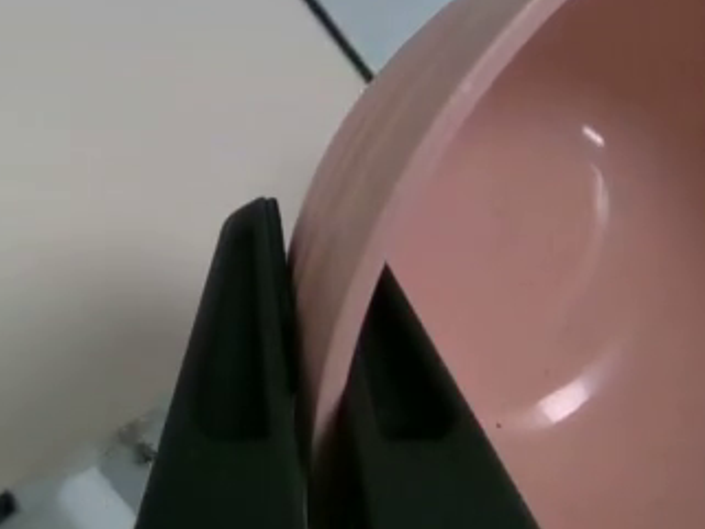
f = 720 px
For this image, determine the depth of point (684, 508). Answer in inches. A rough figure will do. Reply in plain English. Point (684, 508) has a depth from the camera of 6 inches.
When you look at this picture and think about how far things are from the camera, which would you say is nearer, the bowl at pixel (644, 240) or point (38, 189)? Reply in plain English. In the depth comparison of the bowl at pixel (644, 240) and point (38, 189), the closer one is the bowl at pixel (644, 240).
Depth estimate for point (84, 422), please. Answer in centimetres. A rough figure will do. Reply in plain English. Point (84, 422) lies at roughly 32 centimetres from the camera.
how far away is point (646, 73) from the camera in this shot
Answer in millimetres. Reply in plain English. Point (646, 73) appears at a camera distance of 149 millimetres.
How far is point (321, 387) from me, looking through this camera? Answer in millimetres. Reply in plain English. From the viewpoint of this photo, point (321, 387) is 80 millimetres away.
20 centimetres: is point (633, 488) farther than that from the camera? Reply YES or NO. NO
